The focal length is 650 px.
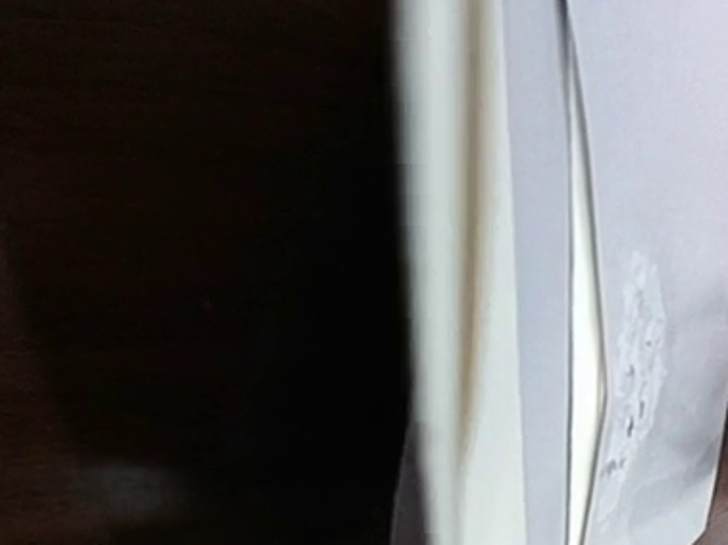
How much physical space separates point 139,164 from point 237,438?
0.045 meters

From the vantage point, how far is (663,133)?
13.8cm

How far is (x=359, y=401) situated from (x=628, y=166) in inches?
3.05

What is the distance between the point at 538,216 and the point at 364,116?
4.1 centimetres

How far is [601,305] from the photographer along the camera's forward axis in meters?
0.137

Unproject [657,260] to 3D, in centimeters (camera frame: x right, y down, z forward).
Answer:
(7.2, -0.3, 14.8)

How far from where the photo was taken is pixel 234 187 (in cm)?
9.0

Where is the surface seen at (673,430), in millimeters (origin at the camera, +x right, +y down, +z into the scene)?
(94, 48, 178)

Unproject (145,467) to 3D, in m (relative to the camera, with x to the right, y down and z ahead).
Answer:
(-0.033, 0.028, 0.091)

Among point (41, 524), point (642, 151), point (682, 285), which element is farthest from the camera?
point (682, 285)

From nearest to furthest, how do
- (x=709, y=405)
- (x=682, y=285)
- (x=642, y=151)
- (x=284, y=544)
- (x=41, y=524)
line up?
1. (x=41, y=524)
2. (x=284, y=544)
3. (x=642, y=151)
4. (x=682, y=285)
5. (x=709, y=405)

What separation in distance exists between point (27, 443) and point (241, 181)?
0.047 meters

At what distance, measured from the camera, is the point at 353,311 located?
4.20 inches

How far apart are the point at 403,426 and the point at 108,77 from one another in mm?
79

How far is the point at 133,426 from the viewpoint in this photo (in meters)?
0.088

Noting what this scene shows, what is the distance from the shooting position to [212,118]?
0.086 m

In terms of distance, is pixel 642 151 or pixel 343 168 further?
pixel 642 151

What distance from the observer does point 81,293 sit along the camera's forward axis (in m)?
0.081

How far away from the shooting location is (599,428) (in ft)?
0.488

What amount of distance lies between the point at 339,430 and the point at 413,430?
16 millimetres

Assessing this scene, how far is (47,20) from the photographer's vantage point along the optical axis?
2.76 inches

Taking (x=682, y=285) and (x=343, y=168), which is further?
(x=682, y=285)

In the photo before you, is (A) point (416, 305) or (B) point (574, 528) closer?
(A) point (416, 305)
